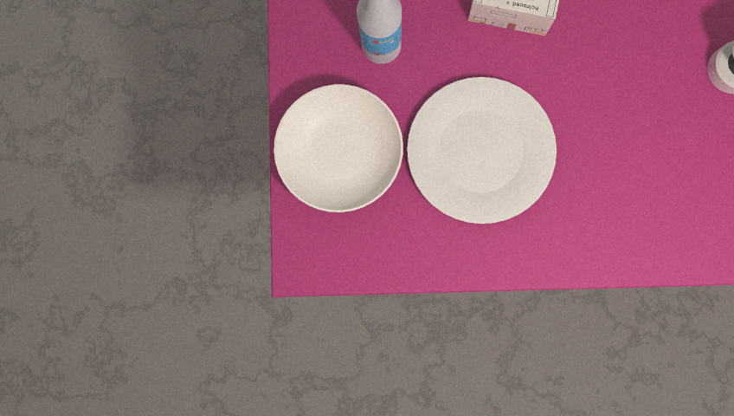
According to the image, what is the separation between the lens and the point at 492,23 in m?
1.064

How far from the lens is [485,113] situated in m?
1.055

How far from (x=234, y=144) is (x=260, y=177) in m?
0.118

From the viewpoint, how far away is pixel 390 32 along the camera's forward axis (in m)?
0.949

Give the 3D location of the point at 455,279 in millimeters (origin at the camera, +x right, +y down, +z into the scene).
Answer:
(130, 105, 1036)

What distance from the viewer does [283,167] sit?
1.031 meters

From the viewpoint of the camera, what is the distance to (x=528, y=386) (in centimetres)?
183.8

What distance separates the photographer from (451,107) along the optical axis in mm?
1052

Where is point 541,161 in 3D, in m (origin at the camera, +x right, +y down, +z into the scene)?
(0.255, -0.068, 1.036)

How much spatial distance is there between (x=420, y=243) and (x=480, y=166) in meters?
0.145

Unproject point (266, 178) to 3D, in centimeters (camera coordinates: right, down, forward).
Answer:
(-27.4, -8.1, 192.3)

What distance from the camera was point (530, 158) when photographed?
104.1cm

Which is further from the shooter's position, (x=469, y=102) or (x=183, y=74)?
(x=183, y=74)

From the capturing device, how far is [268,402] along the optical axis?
73.33 inches

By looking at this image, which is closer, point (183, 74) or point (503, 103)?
point (503, 103)

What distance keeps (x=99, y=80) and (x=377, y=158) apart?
4.028 feet

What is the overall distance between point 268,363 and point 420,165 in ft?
3.326

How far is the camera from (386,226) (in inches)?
41.27

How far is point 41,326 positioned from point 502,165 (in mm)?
1432

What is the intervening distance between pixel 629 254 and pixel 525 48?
13.45 inches
